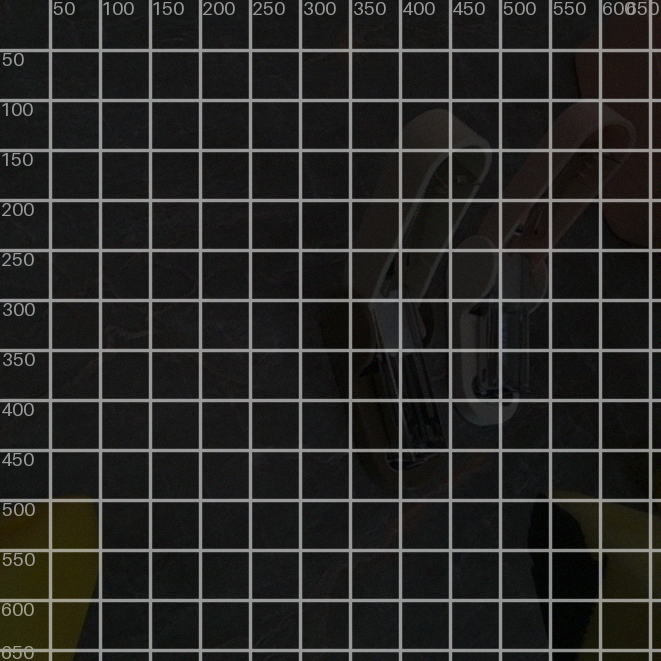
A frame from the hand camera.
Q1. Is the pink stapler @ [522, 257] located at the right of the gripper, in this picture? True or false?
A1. true

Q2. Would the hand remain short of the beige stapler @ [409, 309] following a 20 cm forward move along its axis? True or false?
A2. false

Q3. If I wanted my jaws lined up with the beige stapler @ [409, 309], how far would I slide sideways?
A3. right: 2.9 cm

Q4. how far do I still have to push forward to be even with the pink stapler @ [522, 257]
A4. about 13.2 cm

